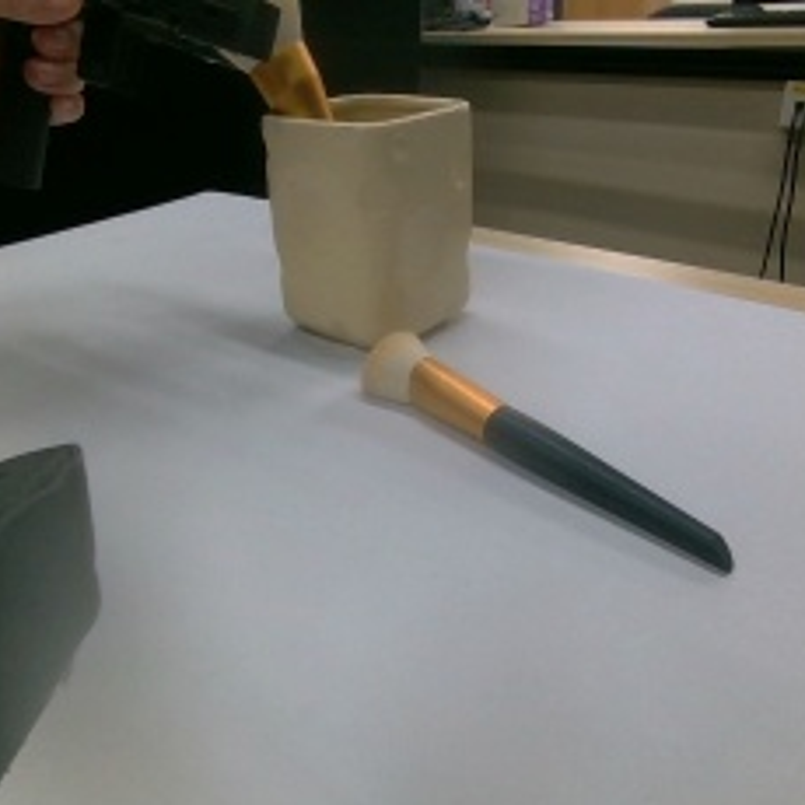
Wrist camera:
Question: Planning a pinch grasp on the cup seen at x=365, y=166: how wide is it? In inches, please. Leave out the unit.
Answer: 3.8

